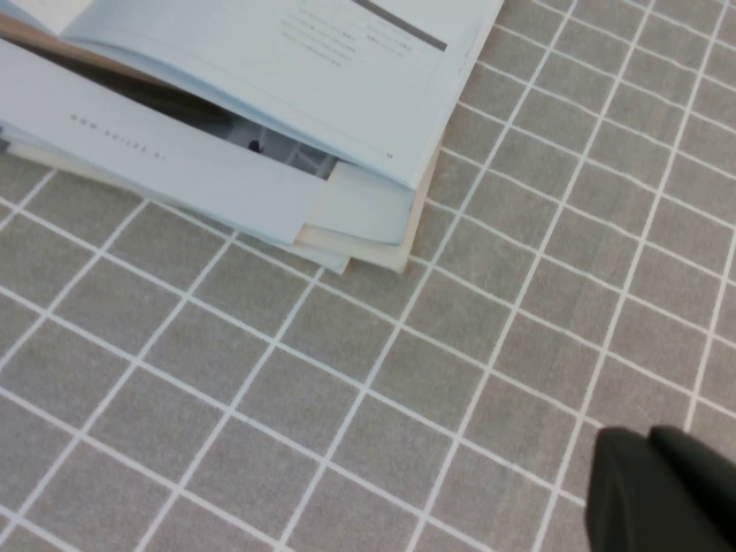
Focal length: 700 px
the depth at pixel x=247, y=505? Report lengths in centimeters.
29.5 centimetres
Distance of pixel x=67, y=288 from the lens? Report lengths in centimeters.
33.0 centimetres
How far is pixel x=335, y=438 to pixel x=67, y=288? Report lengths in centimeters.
14.5 centimetres
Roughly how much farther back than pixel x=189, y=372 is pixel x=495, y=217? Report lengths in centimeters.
6.5 centimetres
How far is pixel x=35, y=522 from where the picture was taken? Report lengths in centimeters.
28.2 centimetres
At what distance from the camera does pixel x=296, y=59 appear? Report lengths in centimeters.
38.9 centimetres
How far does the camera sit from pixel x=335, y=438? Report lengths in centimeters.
31.3 centimetres
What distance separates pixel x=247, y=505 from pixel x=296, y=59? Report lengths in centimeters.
23.9 centimetres
